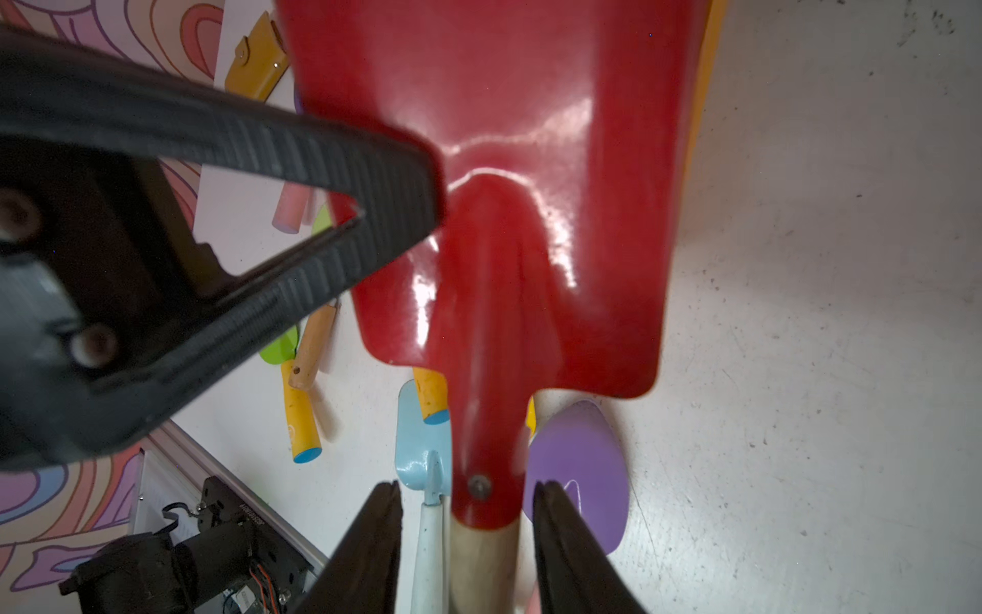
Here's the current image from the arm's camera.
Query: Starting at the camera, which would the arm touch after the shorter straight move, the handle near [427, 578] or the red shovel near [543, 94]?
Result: The red shovel
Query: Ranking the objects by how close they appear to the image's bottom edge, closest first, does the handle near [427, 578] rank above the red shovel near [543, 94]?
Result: Yes
